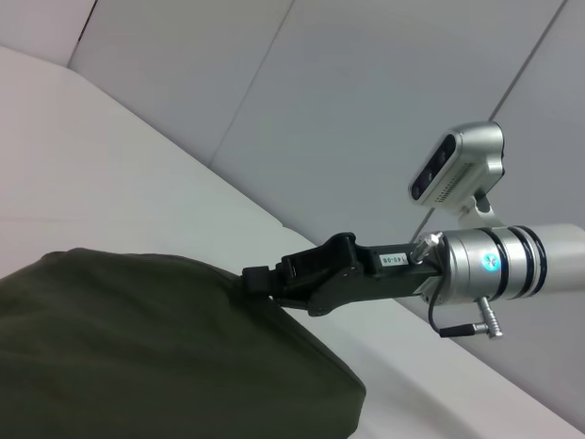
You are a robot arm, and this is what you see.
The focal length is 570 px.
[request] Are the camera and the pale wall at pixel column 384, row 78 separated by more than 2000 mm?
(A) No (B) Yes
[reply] (A) No
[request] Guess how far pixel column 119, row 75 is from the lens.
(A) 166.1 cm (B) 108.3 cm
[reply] (B) 108.3 cm
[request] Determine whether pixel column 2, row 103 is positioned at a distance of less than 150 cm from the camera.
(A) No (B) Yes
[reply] (B) Yes
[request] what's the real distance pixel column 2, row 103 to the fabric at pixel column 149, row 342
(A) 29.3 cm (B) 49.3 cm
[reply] (B) 49.3 cm
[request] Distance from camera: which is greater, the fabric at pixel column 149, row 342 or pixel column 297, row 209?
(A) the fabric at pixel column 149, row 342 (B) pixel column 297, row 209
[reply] (B) pixel column 297, row 209
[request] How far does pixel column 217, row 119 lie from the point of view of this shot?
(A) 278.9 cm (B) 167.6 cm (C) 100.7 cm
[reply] (C) 100.7 cm
